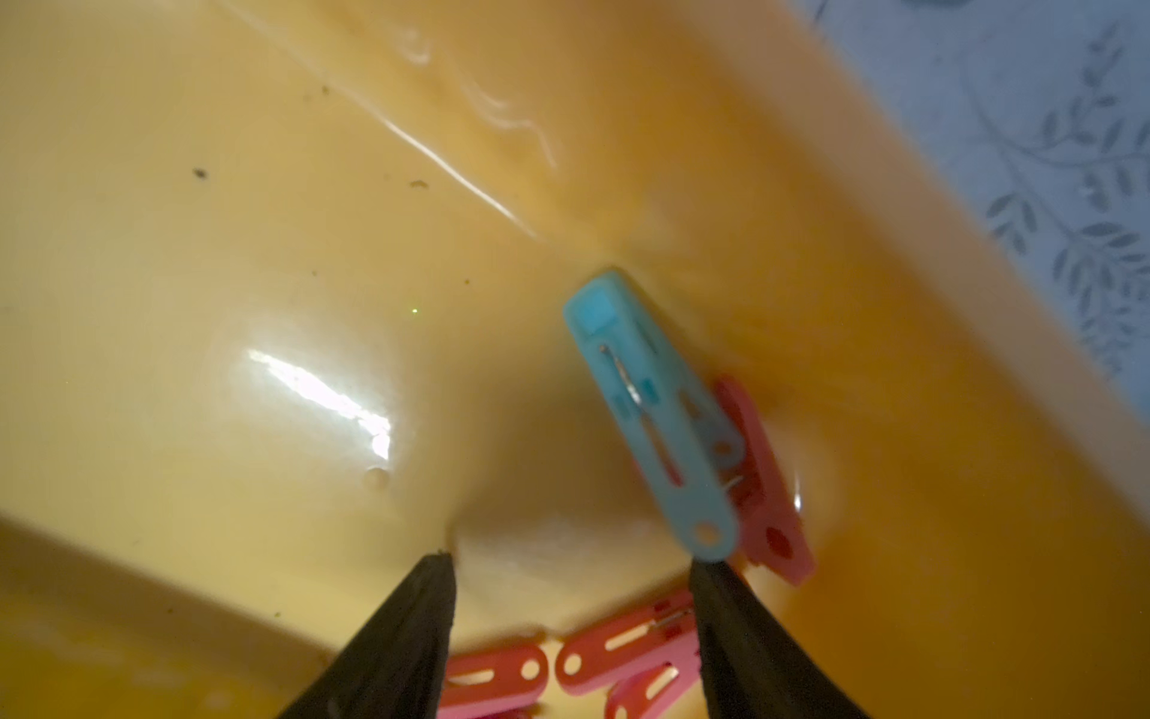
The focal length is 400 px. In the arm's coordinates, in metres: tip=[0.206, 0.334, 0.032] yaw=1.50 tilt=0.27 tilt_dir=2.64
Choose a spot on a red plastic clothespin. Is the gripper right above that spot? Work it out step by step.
Red plastic clothespin: pixel (497, 682)
Going straight down, the gripper lands at: (567, 545)
Gap right in the picture ≈ -0.019 m
Gap up in the picture ≈ -0.032 m
Picture right, in the arm's axes = (cos(yaw), sin(yaw)) = (cos(1.50), sin(1.50)) = (0.071, 0.997)
Picture up, in the arm's axes = (-sin(yaw), cos(yaw)) = (-0.997, 0.071)
Move = gap right × picture right + gap up × picture up = -0.019 × (0.071, 0.997) + (-0.032) × (-0.997, 0.071) = (0.031, -0.021) m
Goal = tip + move = (0.206, 0.334) + (0.031, -0.021) = (0.237, 0.313) m
Distance to move = √(0.031² + (-0.021)²) = 0.037 m
Lined up (within 0.02 m)? 0.037 ≥ 0.02, so no
